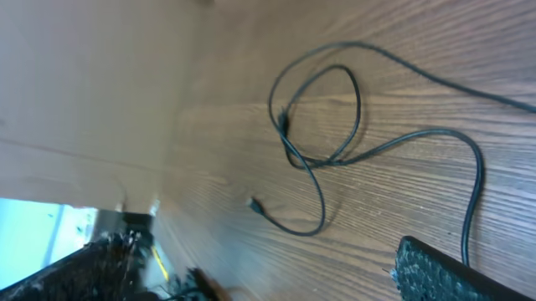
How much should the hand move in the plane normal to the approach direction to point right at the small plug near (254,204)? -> left: 2.1 centimeters, down: 19.8 centimeters
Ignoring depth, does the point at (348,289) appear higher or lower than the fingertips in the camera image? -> lower
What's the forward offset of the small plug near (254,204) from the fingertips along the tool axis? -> about 29.9 centimeters
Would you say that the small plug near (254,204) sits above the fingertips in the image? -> yes
